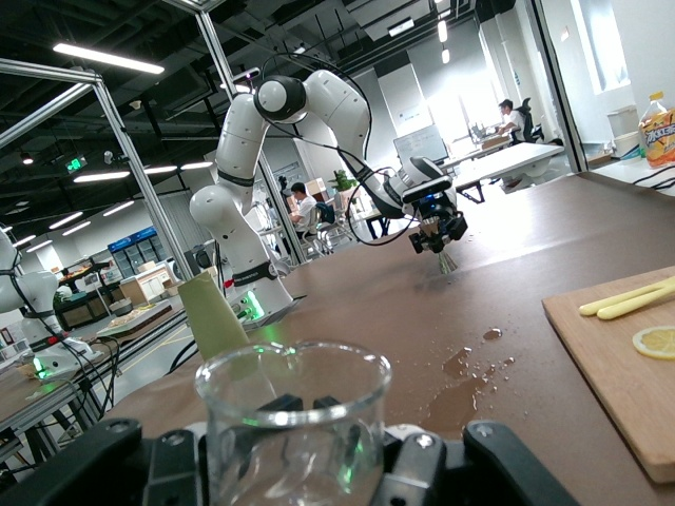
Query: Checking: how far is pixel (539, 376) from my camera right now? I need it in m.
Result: 0.459 m.
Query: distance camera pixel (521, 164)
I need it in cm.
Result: 253.6 cm.
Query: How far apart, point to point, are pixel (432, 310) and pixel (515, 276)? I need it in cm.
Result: 17.0 cm.
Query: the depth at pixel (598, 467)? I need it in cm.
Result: 32.3 cm.
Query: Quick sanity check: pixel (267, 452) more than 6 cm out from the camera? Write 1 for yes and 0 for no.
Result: 1
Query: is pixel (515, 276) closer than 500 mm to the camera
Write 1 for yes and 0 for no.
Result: 0
